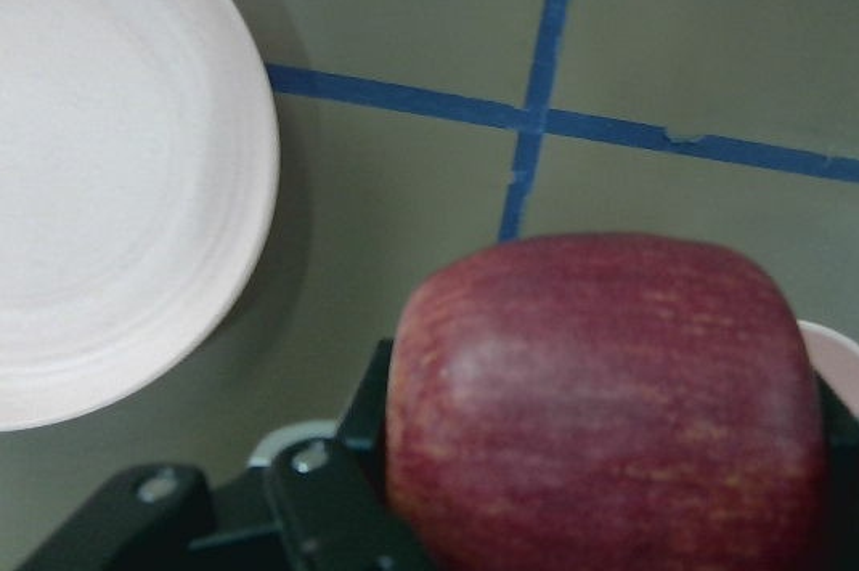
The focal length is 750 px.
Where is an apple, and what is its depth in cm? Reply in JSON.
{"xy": [604, 414], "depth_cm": 10.6}
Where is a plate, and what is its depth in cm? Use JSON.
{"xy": [140, 127], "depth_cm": 27.1}
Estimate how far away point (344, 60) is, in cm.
28.0
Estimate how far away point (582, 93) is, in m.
0.295
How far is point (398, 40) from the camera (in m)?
0.282
